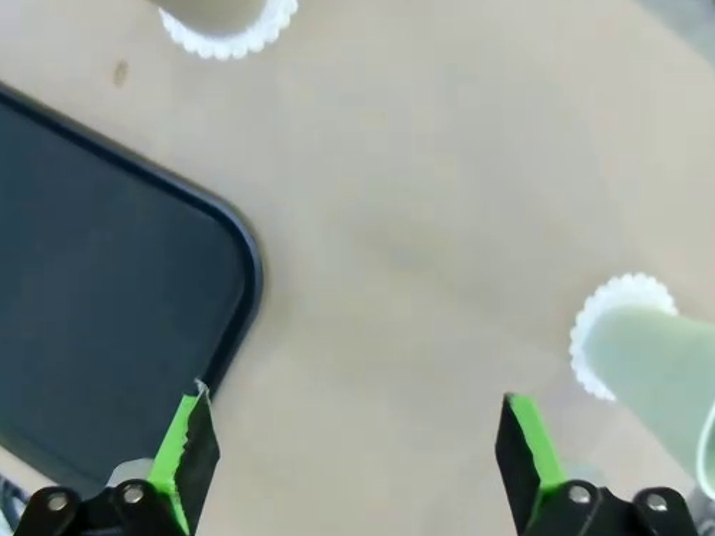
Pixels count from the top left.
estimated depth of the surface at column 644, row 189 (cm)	33.9
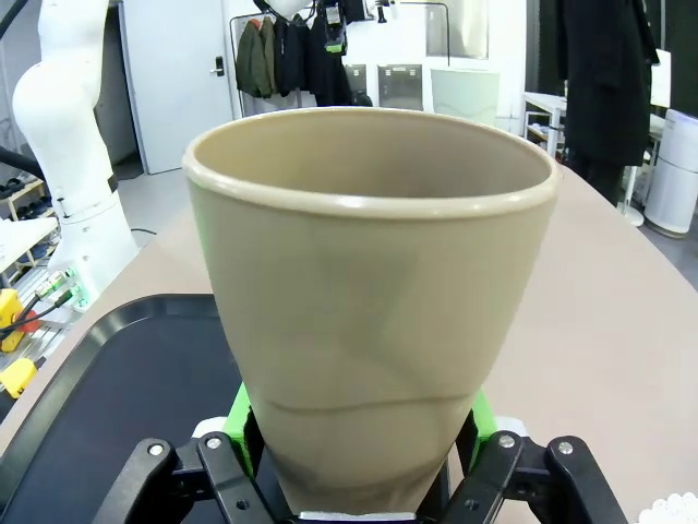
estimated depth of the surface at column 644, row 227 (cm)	224.6
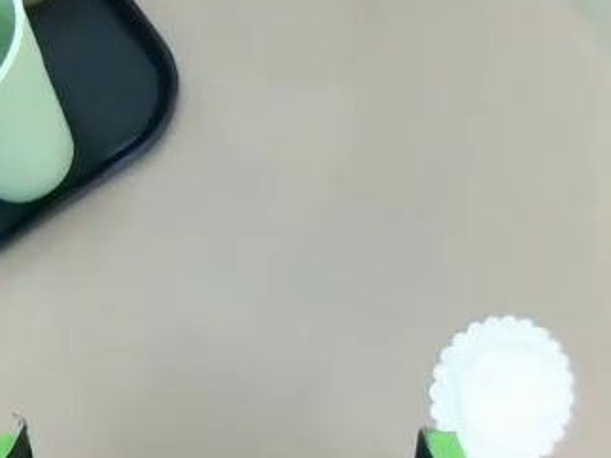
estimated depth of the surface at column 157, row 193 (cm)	41.8
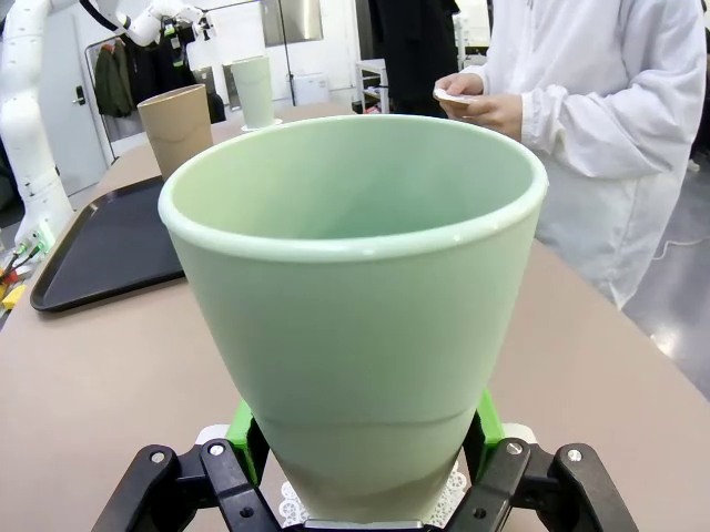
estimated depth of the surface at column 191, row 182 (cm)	8.6
